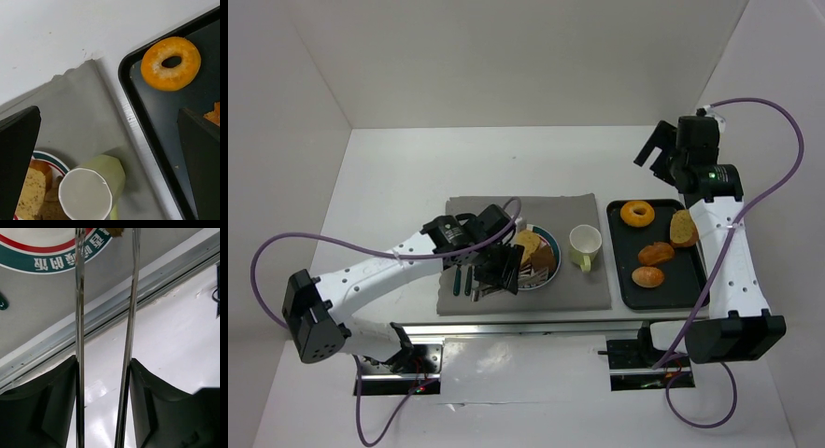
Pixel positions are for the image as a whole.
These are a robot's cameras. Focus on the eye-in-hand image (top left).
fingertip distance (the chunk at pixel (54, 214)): 0.366 metres.
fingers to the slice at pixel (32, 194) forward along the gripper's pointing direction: 0.048 metres.
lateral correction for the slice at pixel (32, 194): Left.
